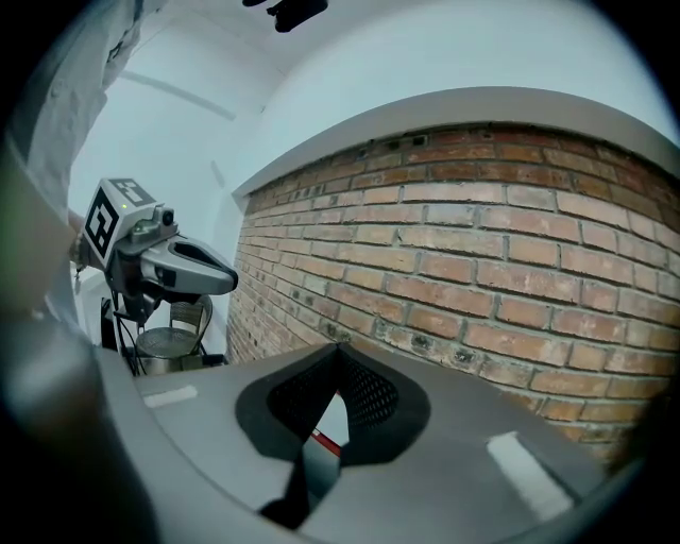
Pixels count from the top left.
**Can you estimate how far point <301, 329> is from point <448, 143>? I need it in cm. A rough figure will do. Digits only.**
73

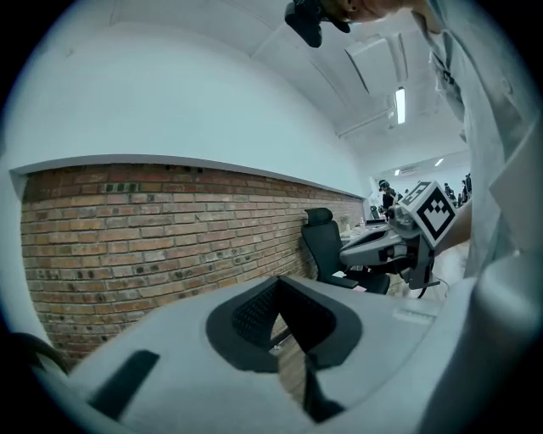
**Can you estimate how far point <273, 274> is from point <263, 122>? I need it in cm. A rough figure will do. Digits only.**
123

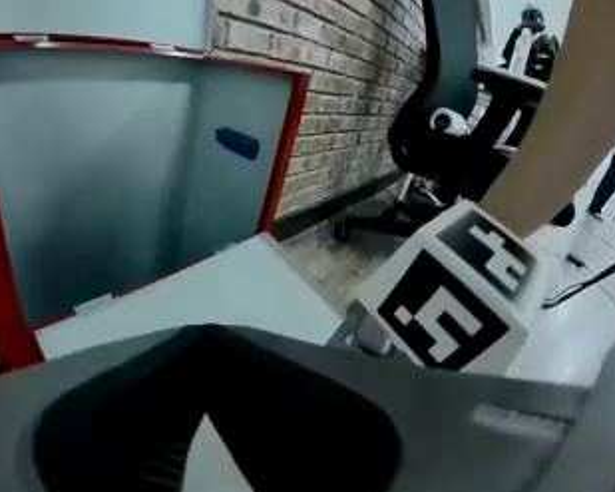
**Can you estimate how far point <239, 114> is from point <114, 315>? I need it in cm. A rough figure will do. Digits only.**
30

